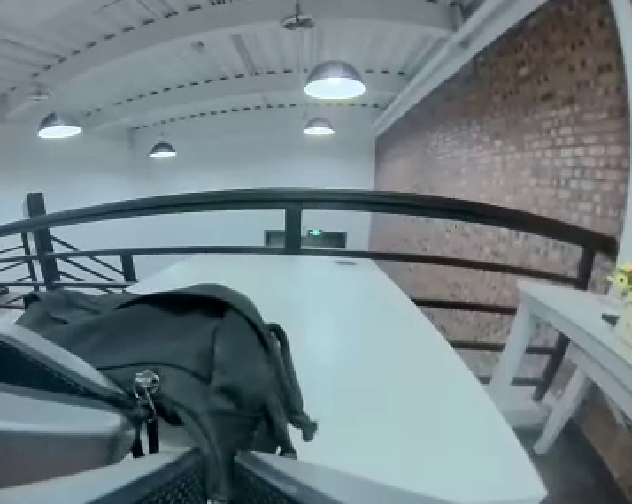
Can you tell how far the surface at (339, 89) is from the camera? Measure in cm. 231 cm or so.
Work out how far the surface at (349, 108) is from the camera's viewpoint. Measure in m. 5.91 m or so.
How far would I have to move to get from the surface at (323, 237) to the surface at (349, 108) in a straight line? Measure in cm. Somewhere around 291 cm.
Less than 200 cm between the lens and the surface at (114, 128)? no
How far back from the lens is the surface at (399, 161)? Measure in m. That's 4.81 m.
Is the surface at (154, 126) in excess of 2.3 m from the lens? yes
